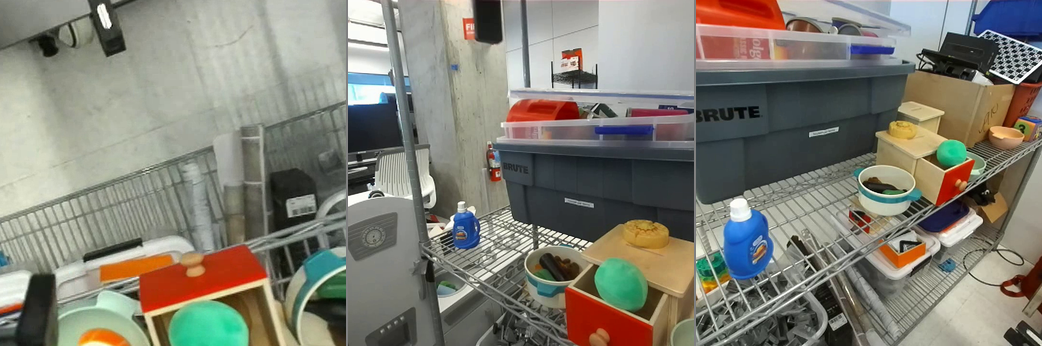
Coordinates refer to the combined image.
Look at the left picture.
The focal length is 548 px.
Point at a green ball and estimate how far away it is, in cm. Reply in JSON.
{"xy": [208, 337], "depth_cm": 44.3}
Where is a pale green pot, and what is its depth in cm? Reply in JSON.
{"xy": [68, 340], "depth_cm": 56.9}
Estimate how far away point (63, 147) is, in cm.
124.9
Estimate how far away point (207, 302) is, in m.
0.465
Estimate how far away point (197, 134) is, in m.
1.232
